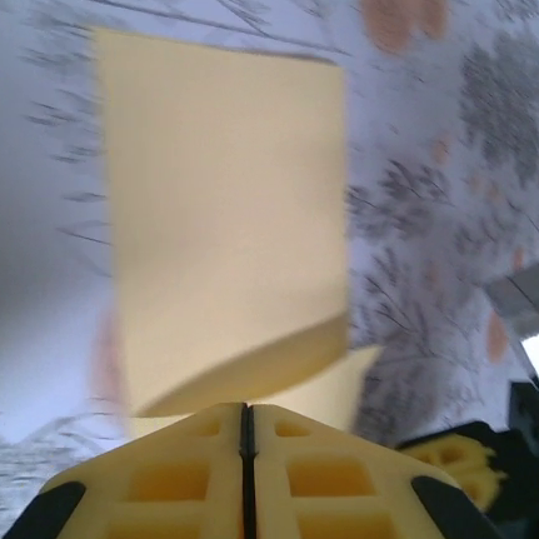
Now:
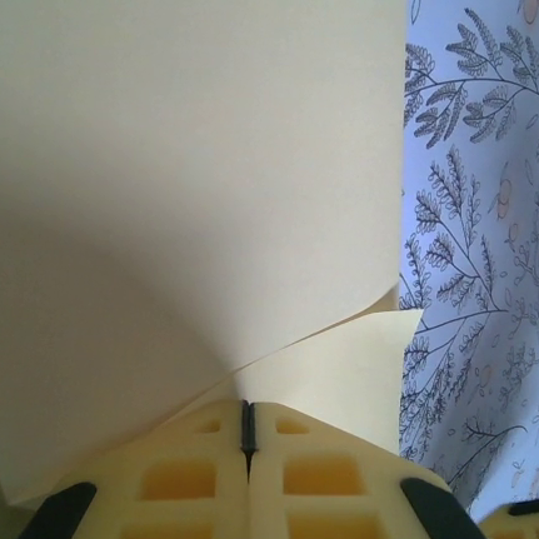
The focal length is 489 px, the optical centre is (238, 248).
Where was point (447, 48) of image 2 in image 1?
[379, 184]
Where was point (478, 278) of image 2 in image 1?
[415, 331]
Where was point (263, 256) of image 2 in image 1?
[273, 311]
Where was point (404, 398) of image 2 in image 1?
[364, 411]
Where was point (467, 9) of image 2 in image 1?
[391, 160]
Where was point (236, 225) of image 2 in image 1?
[259, 293]
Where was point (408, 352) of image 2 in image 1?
[366, 379]
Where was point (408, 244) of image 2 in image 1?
[360, 306]
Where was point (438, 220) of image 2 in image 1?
[381, 291]
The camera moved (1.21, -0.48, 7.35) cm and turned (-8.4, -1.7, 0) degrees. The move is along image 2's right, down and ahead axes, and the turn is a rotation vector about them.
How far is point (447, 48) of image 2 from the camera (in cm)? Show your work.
Same point in image 1: (379, 184)
Lens distortion: small
With the camera's turn undone = (379, 184) rotated by (8.4, 1.7, 0) degrees = (400, 108)
Shift in y = 108 - 48 = 60 px
Pixels from centre = 108 - 248 = -140 px
Depth = (focal length * move down - pixels from centre * move ahead) / shift = (489 * (-0.48) - (-140) * 7.35) / 60 = (-234.72 - (-1029)) / 60 = 794.28 / 60 = 13.2 cm
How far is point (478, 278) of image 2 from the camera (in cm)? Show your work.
Same point in image 1: (415, 331)
Lens distortion: small
With the camera's turn undone = (415, 331) rotated by (8.4, 1.7, 0) degrees = (429, 259)
Shift in x = 429 - 478 = -49 px
Pixels from centre = 429 - 238 = 191 px
Depth = (focal length * move right - pixels from centre * move ahead) / shift = (489 * 1.21 - 191 * 7.35) / (-49) = (591.69 - 1403.85) / (-49) = -812.16 / (-49) = 16.6 cm
